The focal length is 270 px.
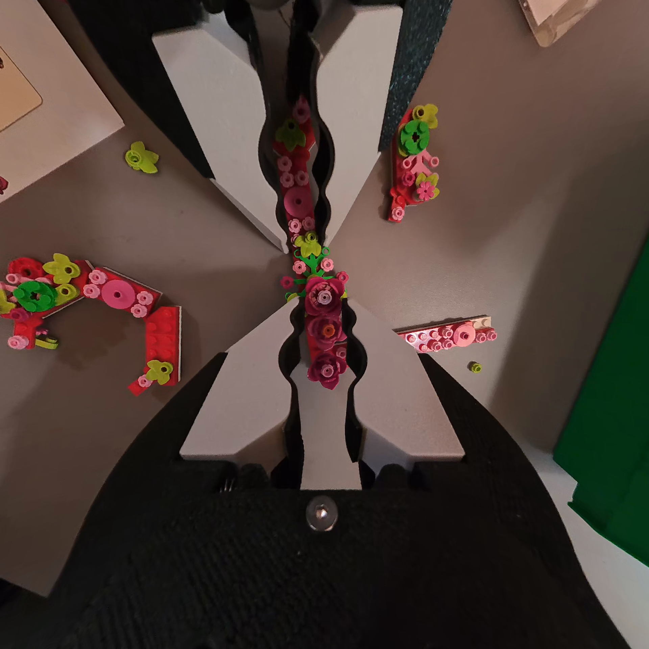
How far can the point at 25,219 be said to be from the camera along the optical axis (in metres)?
0.147

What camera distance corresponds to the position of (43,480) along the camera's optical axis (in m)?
0.183

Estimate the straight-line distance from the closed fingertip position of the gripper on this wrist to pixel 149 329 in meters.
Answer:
0.102

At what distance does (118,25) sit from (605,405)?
1.026 ft

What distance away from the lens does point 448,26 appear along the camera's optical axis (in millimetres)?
149

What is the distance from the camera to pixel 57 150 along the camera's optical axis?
142 mm

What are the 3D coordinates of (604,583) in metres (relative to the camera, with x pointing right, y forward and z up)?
(0.298, 0.290, -0.276)

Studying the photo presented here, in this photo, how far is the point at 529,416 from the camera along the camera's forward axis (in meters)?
0.218

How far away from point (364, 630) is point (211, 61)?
12.6 centimetres

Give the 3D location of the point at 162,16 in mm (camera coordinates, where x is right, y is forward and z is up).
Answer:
(-39, 65, 74)

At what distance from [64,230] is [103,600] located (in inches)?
7.17

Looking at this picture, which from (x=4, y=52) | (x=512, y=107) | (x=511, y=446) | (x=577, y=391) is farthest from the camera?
(x=577, y=391)

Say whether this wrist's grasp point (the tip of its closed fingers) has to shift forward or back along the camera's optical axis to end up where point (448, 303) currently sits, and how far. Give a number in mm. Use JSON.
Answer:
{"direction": "forward", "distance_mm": 34}

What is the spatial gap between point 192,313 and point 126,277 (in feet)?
0.131

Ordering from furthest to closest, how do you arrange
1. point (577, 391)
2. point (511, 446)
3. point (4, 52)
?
1. point (577, 391)
2. point (4, 52)
3. point (511, 446)

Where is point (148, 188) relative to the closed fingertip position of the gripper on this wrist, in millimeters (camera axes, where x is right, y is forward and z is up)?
(-97, -2, 62)

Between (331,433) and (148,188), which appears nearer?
(148,188)

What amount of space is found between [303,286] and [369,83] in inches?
3.84

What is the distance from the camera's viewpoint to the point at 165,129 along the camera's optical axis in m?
0.086

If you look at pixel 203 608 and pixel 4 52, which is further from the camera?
pixel 4 52

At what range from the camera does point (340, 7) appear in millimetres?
75

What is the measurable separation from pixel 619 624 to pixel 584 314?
410mm

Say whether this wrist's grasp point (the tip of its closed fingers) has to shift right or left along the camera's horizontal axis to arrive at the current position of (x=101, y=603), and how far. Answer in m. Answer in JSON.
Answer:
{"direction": "left", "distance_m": 0.033}

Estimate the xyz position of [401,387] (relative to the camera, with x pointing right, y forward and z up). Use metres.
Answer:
(0.023, 0.082, -0.019)

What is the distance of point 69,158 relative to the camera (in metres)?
0.143

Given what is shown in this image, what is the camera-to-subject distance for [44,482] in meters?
0.184

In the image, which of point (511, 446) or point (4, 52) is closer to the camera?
point (511, 446)
